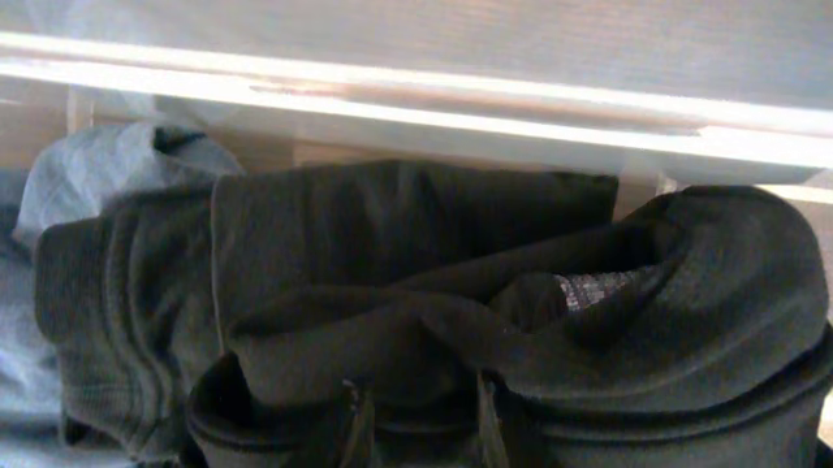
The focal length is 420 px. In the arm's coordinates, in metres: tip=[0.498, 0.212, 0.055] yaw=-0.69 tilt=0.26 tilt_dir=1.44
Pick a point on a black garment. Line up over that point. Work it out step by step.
Black garment: pixel (674, 377)
Where the gripper would land: (413, 382)
Gap right in the image ~ 0.053 m
Gap up in the image ~ 0.008 m
Image right, in the arm's axes = (cos(yaw), sin(yaw)) = (cos(-0.69), sin(-0.69)) = (0.771, -0.637)
Image up, in the arm's axes = (-sin(yaw), cos(yaw)) = (0.637, 0.771)
Move = gap right * image right + gap up * image up = 0.053 * (0.771, -0.637) + 0.008 * (0.637, 0.771) = (0.046, -0.028) m
Target = tip + move = (0.498, 0.212) + (0.046, -0.028) = (0.544, 0.184) m
Length of the move = sqrt(0.046**2 + (-0.028)**2) = 0.054 m
Already lined up (within 0.02 m)? 0.054 >= 0.02, so no
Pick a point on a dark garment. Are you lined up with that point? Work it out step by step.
Dark garment: pixel (352, 225)
Where the gripper would land: (413, 382)
Gap right in the image ~ -0.022 m
Gap up in the image ~ 0.031 m
Image right, in the arm's axes = (cos(yaw), sin(yaw)) = (cos(-0.69), sin(-0.69)) = (0.771, -0.637)
Image up, in the arm's axes = (-sin(yaw), cos(yaw)) = (0.637, 0.771)
Move = gap right * image right + gap up * image up = -0.022 * (0.771, -0.637) + 0.031 * (0.637, 0.771) = (0.003, 0.038) m
Target = tip + move = (0.498, 0.212) + (0.003, 0.038) = (0.501, 0.250) m
Length of the move = sqrt(0.003**2 + 0.038**2) = 0.038 m
Lined up (within 0.02 m)? 0.038 >= 0.02, so no
